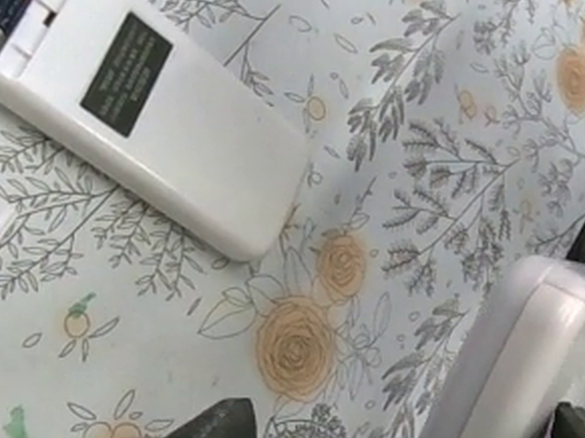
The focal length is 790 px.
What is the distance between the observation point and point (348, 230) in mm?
335

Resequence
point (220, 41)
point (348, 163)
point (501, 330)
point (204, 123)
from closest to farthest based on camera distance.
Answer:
point (501, 330), point (204, 123), point (220, 41), point (348, 163)

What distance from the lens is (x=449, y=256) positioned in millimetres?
374

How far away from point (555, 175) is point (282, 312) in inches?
8.25

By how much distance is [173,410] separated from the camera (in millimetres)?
274

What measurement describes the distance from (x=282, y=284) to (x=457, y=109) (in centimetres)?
14.0

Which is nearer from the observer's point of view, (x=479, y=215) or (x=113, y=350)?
(x=113, y=350)

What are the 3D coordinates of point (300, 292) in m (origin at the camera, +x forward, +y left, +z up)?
(0.314, -0.004, -0.029)

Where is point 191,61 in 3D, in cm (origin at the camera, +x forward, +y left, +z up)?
(27.5, 3.2, 5.1)

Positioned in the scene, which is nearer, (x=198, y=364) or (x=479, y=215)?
(x=198, y=364)

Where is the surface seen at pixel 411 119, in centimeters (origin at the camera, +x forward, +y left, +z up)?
(36.7, -5.5, 4.5)

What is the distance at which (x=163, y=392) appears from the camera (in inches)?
10.74

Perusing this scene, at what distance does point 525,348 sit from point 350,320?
8.30 inches

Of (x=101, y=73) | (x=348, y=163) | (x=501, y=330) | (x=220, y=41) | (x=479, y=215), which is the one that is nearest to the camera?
(x=501, y=330)

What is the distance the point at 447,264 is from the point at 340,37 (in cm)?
11.4

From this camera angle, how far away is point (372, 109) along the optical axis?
1.154 ft

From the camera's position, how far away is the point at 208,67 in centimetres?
27.8

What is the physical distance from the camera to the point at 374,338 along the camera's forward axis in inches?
13.29

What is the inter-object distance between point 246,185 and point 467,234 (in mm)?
144

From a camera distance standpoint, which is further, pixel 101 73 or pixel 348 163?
pixel 348 163

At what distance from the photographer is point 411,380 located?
0.349 metres

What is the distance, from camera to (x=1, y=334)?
24.3 cm

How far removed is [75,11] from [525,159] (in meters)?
0.255
